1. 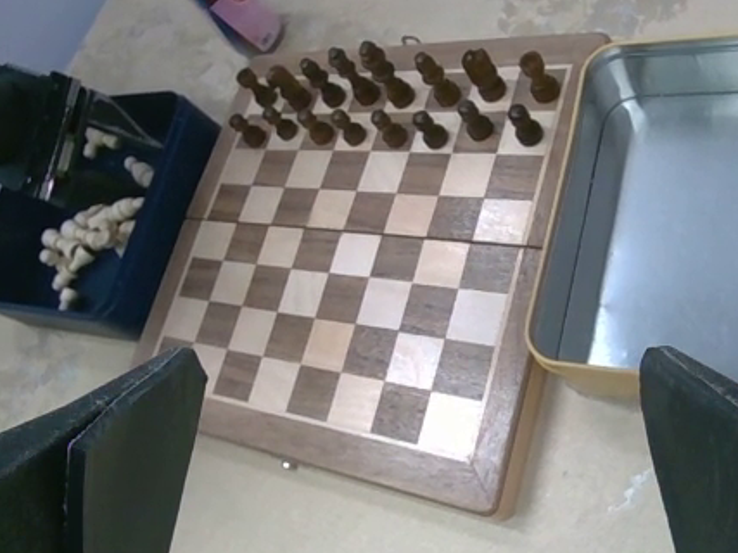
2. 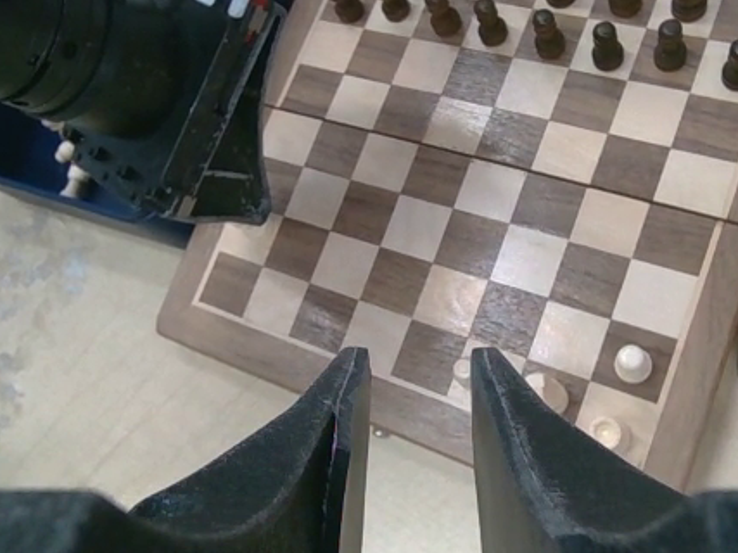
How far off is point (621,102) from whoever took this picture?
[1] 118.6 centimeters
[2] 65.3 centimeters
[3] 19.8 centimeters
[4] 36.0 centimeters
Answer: [4]
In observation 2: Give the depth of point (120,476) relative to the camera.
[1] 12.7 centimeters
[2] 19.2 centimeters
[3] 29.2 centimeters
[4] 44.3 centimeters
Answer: [4]
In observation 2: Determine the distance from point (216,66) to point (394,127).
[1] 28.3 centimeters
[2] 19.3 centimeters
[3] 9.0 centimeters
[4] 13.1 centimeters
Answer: [4]
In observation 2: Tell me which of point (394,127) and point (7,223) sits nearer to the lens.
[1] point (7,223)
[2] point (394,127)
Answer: [2]
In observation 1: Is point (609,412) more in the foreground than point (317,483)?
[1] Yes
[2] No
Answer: [1]
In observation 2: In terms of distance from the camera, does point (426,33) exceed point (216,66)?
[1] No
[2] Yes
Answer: [2]
